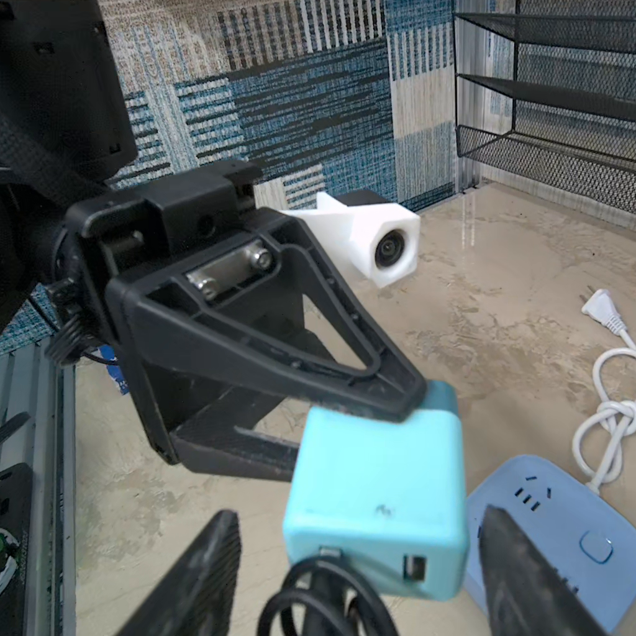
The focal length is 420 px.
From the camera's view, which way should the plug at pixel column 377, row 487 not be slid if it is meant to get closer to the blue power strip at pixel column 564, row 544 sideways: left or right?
left
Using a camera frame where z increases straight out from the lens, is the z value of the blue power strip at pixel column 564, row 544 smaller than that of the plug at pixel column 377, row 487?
no
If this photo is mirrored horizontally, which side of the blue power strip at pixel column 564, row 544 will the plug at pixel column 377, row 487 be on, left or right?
right
